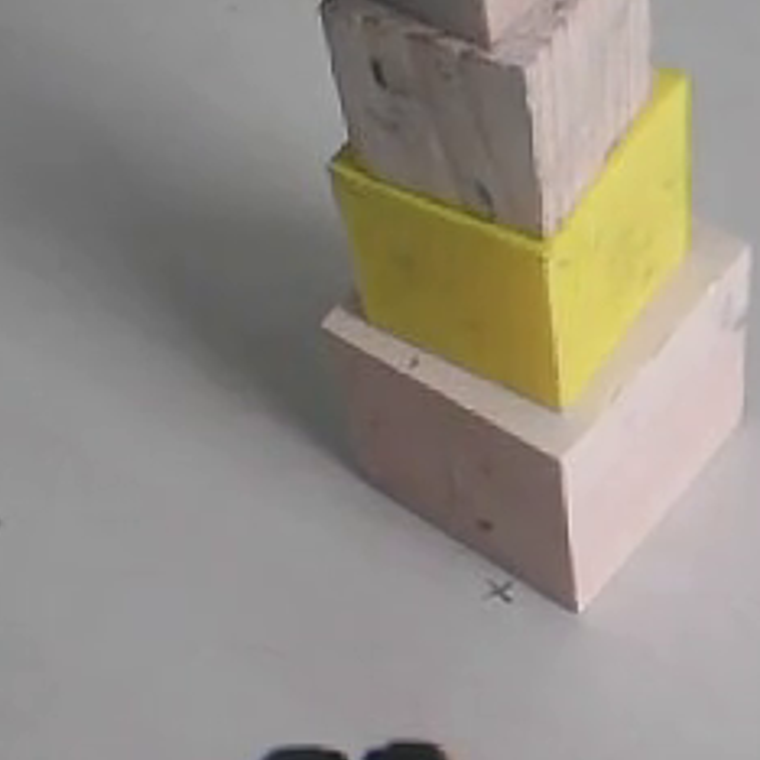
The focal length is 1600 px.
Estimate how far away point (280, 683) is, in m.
0.457
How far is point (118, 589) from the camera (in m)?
0.484
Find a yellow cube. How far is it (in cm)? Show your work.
Pixel: (531, 313)
Edge pixels: (363, 301), (690, 219)
Span in the image = sqrt((690 - 363)^2 + (301 - 219)^2) = 337 px
Physical span: about 8.4 cm
Distance from the camera = focal length * physical span / span in the image = 1600 * 8.4 / 337 = 39.9 cm
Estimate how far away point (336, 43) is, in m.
0.339
